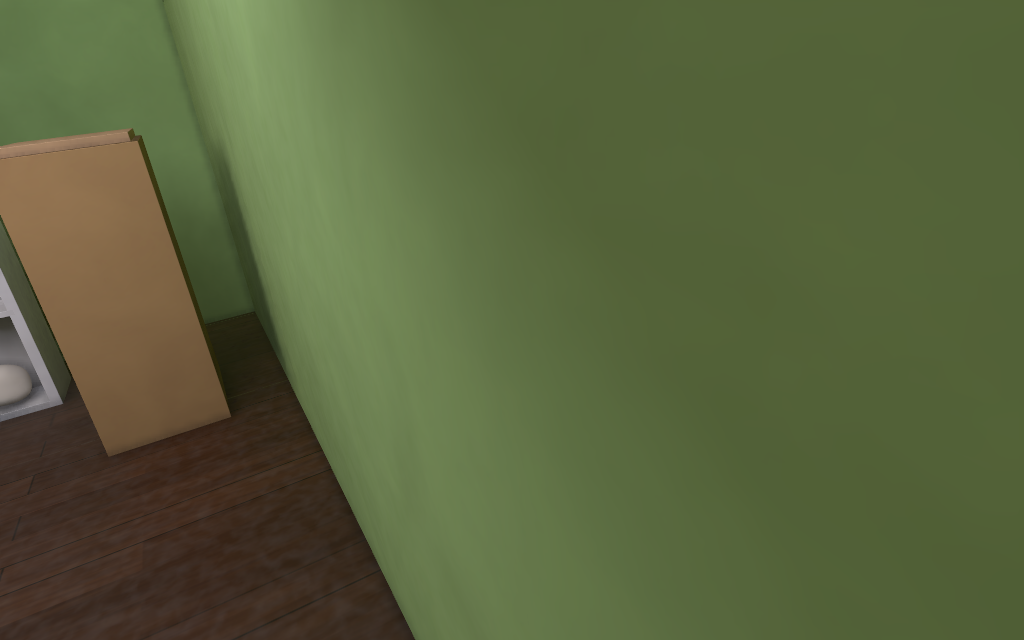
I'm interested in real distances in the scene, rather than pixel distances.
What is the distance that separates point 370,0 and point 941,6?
42.6 cm

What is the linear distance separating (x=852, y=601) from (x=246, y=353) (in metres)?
3.04

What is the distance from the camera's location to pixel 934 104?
14.9 cm

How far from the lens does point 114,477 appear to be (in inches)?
80.02

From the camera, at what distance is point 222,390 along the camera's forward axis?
2287 mm

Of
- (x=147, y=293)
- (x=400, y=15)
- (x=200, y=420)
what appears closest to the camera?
(x=400, y=15)

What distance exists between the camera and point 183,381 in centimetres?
220.7

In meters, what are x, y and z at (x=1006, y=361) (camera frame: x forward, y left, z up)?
(0.151, -0.125, -0.011)

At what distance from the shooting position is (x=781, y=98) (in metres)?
0.18

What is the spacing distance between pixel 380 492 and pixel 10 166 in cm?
161.7

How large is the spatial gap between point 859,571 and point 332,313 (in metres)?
0.96

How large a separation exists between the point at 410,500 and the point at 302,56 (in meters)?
0.63

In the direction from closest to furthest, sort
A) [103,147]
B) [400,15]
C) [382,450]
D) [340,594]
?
[400,15] → [382,450] → [340,594] → [103,147]

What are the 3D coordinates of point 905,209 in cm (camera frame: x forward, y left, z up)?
(16.2, -10.7, 3.0)

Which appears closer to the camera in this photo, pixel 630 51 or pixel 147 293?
pixel 630 51

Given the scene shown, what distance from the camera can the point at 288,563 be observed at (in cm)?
157.2

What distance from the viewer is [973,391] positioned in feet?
0.52

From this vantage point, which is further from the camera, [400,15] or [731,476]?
[400,15]

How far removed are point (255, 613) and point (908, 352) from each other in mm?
1615

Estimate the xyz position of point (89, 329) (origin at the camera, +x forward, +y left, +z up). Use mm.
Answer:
(2012, 1430, -32)

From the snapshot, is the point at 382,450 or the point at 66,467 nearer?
the point at 382,450

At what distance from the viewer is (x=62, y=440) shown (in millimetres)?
2306

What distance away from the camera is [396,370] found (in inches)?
29.30
